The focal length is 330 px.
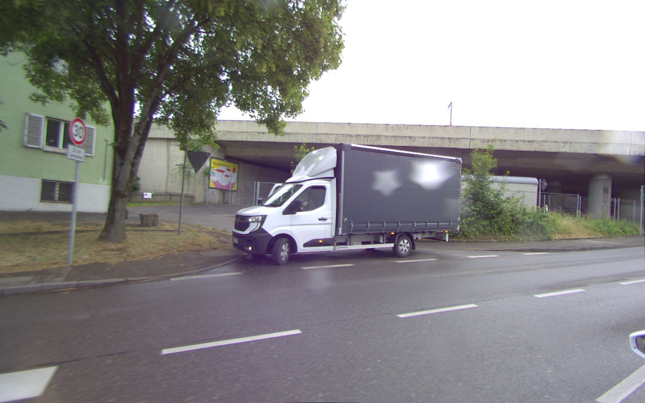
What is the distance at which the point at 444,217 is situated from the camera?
11.3 metres

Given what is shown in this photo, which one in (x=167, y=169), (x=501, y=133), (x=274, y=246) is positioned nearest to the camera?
(x=274, y=246)

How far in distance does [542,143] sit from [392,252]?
2186 cm

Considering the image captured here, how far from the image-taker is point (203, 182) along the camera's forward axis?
1181 inches

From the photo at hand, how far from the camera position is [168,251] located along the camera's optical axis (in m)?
9.08

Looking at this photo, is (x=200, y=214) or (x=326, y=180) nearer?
(x=326, y=180)

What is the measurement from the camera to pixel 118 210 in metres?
9.03

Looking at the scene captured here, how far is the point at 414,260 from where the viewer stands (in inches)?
367

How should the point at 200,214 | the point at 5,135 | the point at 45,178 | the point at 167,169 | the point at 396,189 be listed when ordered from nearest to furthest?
the point at 396,189 → the point at 5,135 → the point at 45,178 → the point at 200,214 → the point at 167,169

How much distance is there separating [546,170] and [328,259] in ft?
97.4

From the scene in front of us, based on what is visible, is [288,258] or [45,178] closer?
[288,258]

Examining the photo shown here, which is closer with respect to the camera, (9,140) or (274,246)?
(274,246)

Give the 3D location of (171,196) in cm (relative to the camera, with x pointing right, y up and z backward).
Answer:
(-1408, 67, -3031)

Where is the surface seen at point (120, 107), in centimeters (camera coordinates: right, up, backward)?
(-544, 247, -880)

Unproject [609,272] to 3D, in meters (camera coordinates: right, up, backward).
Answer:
(6.94, -1.61, -8.08)

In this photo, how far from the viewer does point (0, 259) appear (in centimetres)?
725

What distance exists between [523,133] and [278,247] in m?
25.1

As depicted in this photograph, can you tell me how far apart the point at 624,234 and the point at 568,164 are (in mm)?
10334

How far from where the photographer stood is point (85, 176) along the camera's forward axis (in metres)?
15.3

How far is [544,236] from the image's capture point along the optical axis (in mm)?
16200

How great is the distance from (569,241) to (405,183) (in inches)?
374

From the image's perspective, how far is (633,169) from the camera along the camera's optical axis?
27275mm

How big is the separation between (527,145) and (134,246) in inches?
1090
